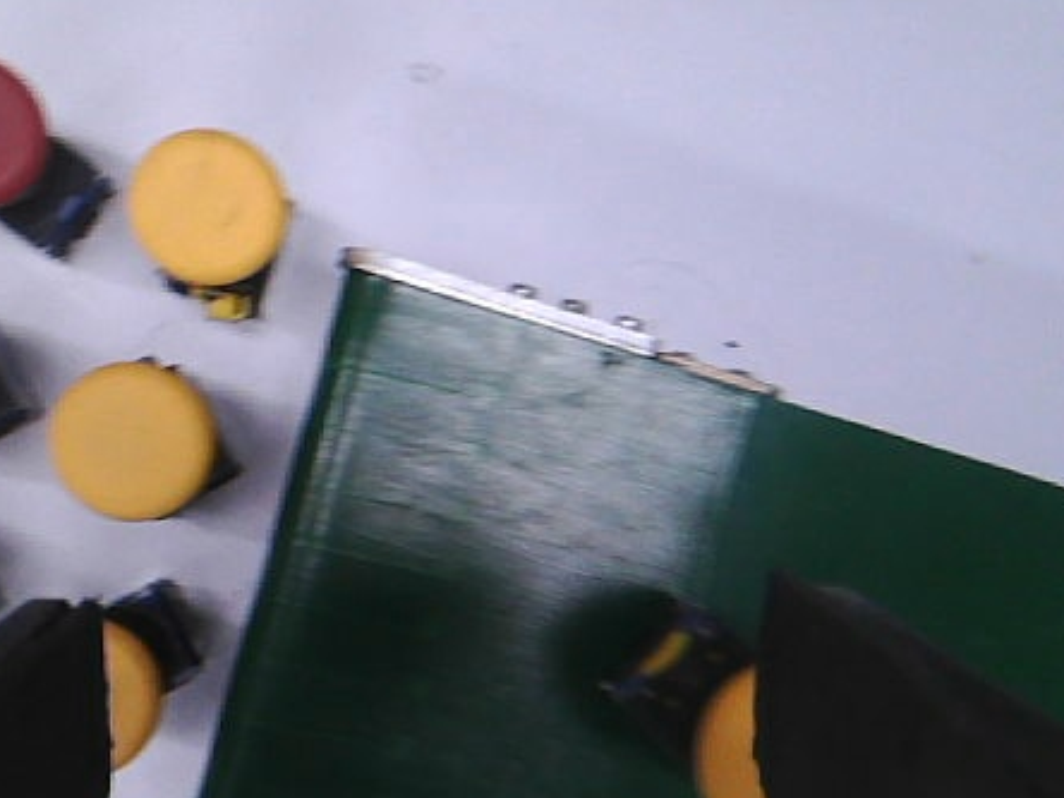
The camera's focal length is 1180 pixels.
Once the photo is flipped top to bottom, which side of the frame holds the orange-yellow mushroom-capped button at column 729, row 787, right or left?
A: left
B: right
B: right
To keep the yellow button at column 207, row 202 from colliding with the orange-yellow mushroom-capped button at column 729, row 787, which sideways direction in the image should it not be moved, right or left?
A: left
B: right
B: right
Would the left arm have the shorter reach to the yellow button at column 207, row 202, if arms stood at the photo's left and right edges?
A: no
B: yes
B: yes
